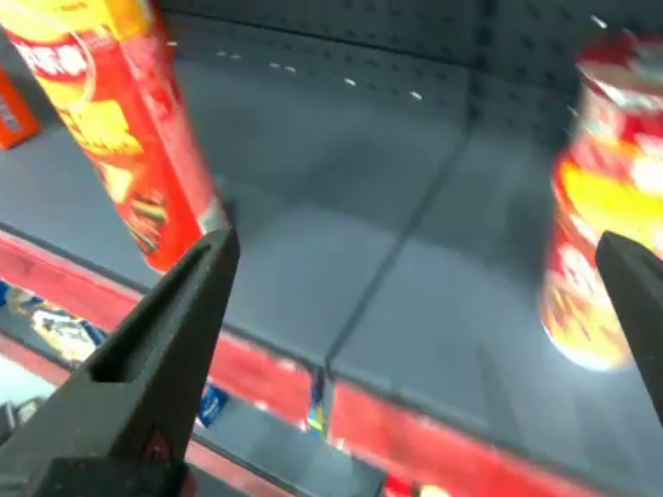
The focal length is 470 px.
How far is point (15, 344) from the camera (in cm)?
82.9
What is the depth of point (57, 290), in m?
0.37
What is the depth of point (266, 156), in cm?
44.9
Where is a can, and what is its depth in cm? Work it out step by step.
Position in the image: (120, 136)
Opposite edges: (72, 138), (173, 75)
Apparent span = √((173 - 72)² + (138 - 75)²) = 119 px
Real span ≈ 6.6 cm
Distance = focal length × real span / apparent span = 470 × 6.6 / 119 = 26.1 cm
